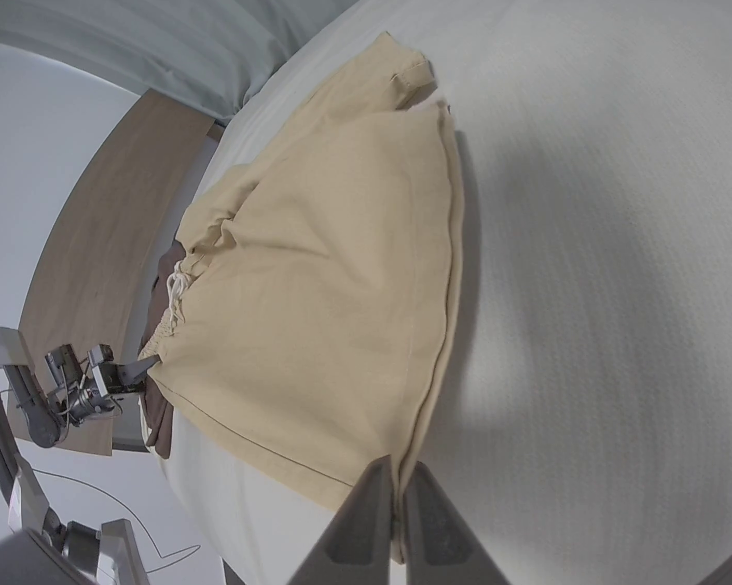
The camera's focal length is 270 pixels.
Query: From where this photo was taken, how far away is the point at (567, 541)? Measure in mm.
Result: Approximately 49 mm.
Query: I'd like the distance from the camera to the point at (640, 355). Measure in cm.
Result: Close to 5.6 cm.
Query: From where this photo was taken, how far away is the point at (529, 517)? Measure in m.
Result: I'd say 0.061 m.
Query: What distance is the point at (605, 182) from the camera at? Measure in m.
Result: Estimated at 0.077 m.
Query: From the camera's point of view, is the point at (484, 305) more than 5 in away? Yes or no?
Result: no
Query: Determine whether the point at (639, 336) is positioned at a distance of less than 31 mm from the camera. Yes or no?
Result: no
